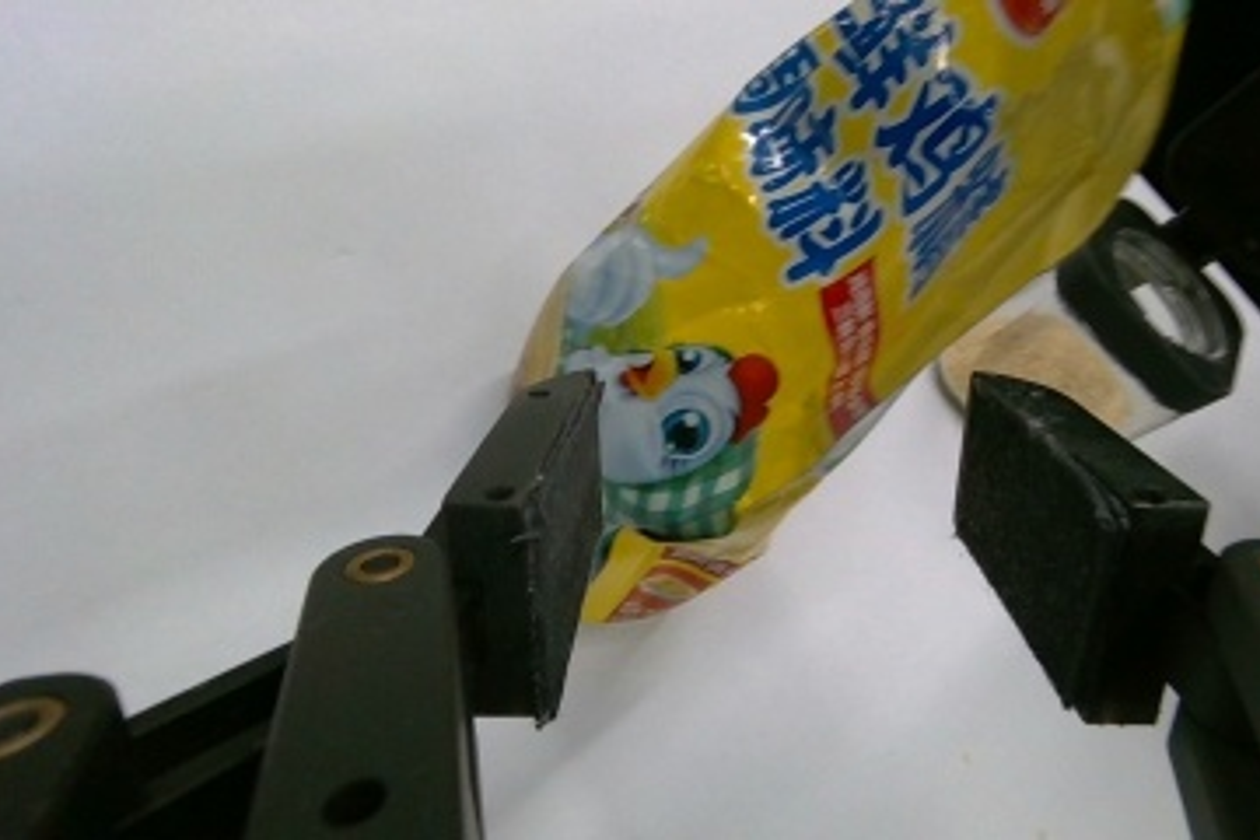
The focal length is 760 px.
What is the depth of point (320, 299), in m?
0.210
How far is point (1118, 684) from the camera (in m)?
0.077
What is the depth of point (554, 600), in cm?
8.2
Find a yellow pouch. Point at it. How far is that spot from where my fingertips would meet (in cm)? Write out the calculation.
Where the fingertips would meet: pixel (774, 433), depth ≈ 11.2 cm
Yellow pouch: pixel (915, 162), depth ≈ 13.7 cm
Ahead = object depth - fingertip depth = 13.7 - 11.2 = 2.5 cm
Right of the fingertips ≈ 2.8 cm
Down from the fingertips ≈ -4.8 cm
Straight-line distance = √(ahead² + right² + down²) = √(2.5² + 2.8² + (-4.8)²) = 6.1 cm
